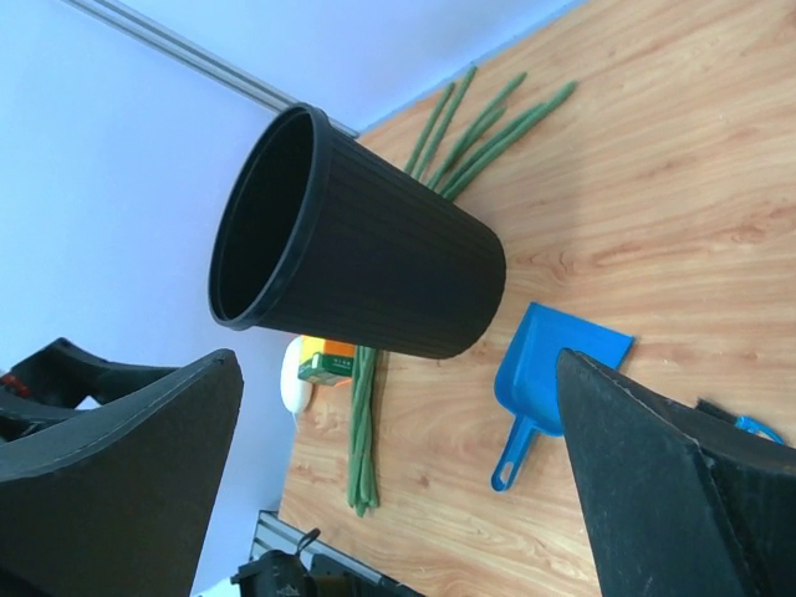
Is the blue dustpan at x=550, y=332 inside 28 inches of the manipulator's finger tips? yes
